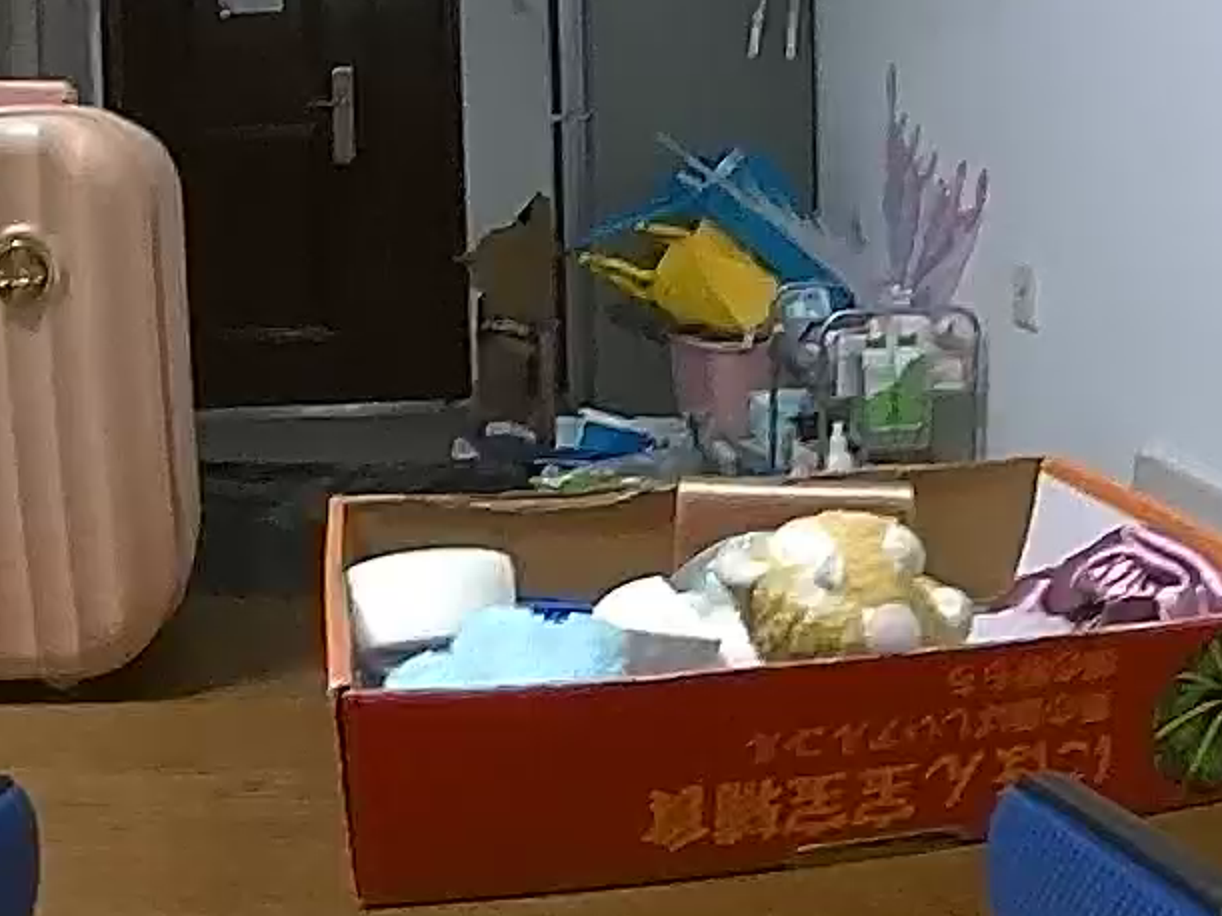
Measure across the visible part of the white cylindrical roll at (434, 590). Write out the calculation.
Physical span ≈ 6.0 cm
Endpoints: (350, 621), (510, 563)
Span in the image = sqrt((510 - 350)^2 + (621 - 563)^2) = 170 px
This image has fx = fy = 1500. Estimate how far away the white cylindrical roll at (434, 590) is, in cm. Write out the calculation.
Distance = focal length * physical span / span in the image = 1500 * 6.0 / 170 = 52.9 cm
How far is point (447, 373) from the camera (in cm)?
507.2
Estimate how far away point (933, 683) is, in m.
0.43
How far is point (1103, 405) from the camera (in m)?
1.76
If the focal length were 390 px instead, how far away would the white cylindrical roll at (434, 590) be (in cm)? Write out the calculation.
Distance = focal length * physical span / span in the image = 390 * 6.0 / 170 = 13.8 cm
